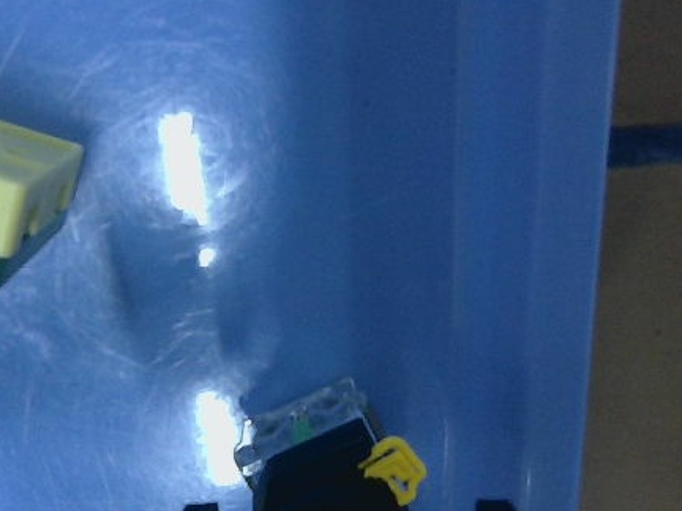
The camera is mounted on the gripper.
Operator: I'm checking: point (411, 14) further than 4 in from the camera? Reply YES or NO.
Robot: YES.
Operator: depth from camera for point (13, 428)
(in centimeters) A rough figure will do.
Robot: 19 cm.
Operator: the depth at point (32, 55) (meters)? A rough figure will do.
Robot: 0.17 m.
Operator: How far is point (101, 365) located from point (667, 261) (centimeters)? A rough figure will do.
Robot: 15 cm.
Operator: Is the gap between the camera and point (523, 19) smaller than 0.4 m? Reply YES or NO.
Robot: YES.
